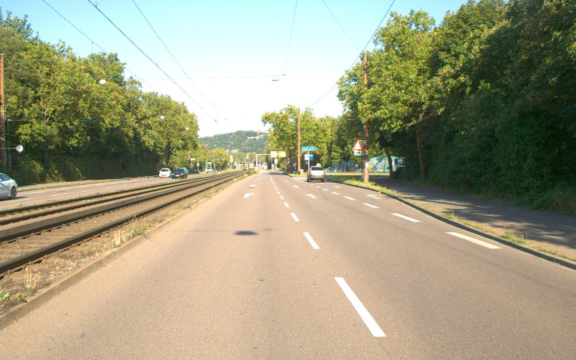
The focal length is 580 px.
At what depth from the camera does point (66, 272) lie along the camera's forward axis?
24.4 feet

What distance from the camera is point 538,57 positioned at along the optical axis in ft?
76.0

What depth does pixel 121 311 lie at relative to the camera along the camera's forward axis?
6.05 m

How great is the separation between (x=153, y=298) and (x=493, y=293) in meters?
4.00

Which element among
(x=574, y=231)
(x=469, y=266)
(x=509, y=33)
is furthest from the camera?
(x=509, y=33)

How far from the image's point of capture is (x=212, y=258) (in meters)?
9.56

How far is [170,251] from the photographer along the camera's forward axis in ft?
33.8

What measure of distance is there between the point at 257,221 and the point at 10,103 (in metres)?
50.0

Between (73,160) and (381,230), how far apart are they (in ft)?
219

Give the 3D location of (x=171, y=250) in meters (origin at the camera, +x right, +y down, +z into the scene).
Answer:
(-2.08, 1.21, 10.42)

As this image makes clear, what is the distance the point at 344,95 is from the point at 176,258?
226ft

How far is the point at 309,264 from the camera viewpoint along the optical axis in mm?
9072

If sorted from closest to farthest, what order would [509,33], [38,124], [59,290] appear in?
[59,290] < [509,33] < [38,124]

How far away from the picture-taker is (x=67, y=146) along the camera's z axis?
72166 millimetres

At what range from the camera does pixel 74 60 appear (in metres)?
77.6

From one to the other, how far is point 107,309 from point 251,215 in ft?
38.6

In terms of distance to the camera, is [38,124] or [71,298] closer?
[71,298]

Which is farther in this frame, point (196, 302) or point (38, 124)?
point (38, 124)

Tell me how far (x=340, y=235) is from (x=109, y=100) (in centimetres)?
6946

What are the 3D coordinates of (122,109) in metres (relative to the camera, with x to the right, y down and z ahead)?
(-22.47, -9.13, 78.65)

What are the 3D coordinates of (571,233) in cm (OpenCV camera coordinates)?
(600, 108, 1225)

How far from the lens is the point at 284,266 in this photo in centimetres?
891

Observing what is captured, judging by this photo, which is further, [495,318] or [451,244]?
[451,244]
